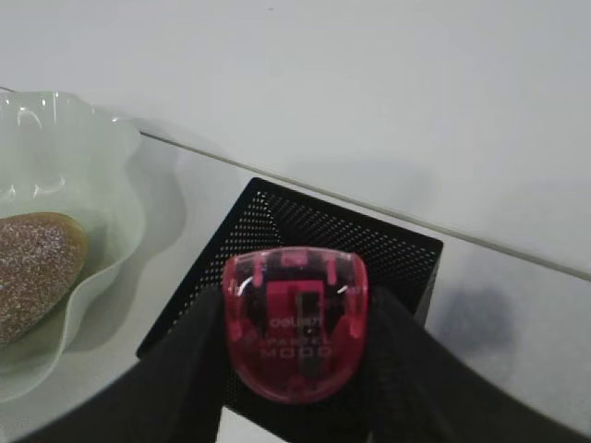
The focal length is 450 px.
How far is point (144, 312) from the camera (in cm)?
26.3
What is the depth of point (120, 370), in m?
0.25
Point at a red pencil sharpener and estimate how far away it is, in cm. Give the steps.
Position in the image: (296, 300)
Opposite edges: (295, 247), (295, 402)
Size in the image = 402 − 247 = 155 px
True size ≈ 3.8 cm
Distance = focal length × true size / size in the image = 450 × 3.8 / 155 = 11.0 cm
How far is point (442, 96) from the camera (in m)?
0.32
